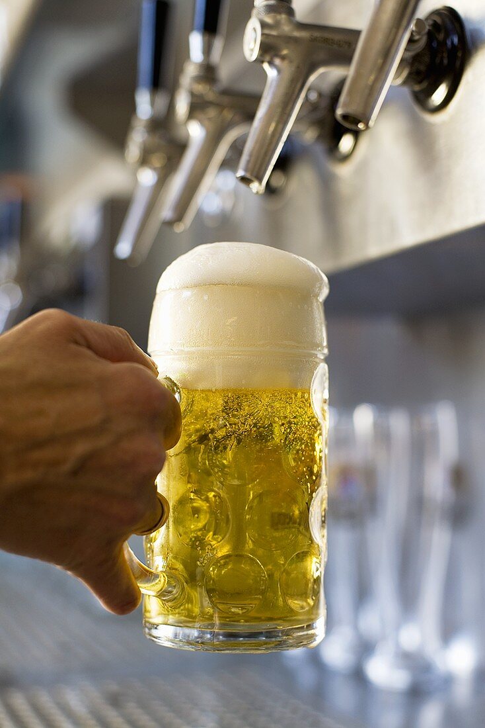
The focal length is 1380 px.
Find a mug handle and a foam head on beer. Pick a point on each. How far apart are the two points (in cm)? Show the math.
Mug handle: at (141, 570), depth ~ 57.0 cm
Foam head on beer: at (240, 302), depth ~ 57.8 cm
Gap across the image ~ 11.9 cm
Depth gap = 57.8 - 57.0 = 0.8 cm
Straight-line distance = sqrt(gap across the image**2 + depth gap**2) = sqrt(11.9**2 + 0.8**2) = 11.9 cm
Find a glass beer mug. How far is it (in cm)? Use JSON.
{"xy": [242, 453], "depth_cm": 57.1}
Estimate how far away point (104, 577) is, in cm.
54.4
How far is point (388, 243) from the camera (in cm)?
80.8
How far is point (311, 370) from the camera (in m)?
0.592
